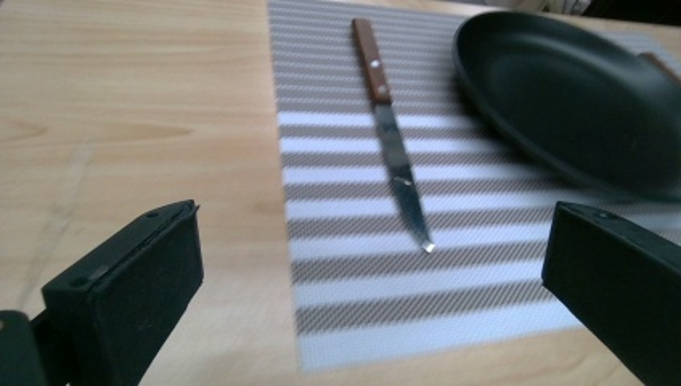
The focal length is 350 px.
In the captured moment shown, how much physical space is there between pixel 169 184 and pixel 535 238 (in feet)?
0.68

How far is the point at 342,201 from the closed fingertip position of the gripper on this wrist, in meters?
0.08

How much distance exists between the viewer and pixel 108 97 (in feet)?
0.68

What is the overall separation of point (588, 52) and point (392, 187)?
0.26 meters

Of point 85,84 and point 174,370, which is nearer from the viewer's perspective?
point 174,370

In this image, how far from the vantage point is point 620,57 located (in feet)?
1.02

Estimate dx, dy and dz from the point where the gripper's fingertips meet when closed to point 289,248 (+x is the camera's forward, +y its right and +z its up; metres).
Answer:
(0.059, -0.035, -0.020)

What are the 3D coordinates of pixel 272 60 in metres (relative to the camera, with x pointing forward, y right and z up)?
(0.255, -0.050, 0.098)

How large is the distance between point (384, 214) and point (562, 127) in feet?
0.57

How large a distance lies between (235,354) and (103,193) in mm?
104

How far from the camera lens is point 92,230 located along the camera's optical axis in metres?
0.16

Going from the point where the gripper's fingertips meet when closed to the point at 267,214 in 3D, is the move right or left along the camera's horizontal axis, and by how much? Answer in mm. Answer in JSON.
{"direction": "left", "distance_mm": 48}

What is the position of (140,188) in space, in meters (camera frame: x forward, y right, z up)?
(0.177, -0.102, 0.002)

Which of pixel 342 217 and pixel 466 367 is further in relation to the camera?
pixel 342 217

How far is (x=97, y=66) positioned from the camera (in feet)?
0.72

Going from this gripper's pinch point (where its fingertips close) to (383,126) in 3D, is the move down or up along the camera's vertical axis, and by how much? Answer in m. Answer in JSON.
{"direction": "up", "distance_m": 0.052}

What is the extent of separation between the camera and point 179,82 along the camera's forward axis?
22.5 centimetres

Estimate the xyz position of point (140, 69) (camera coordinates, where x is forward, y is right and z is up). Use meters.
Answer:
(0.225, -0.130, 0.080)

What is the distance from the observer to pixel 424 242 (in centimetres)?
18.9

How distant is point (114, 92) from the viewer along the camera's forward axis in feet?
0.69

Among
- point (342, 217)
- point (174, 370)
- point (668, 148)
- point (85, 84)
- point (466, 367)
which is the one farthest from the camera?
point (668, 148)

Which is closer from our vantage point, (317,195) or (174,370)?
(174,370)

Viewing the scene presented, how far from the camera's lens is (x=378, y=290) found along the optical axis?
16.8cm

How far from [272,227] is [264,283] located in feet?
0.10

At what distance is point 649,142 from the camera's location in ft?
0.89

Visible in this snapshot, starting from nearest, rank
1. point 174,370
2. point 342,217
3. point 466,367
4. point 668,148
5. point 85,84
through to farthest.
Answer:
point 174,370
point 466,367
point 342,217
point 85,84
point 668,148

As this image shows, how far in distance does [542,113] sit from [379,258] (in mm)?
191
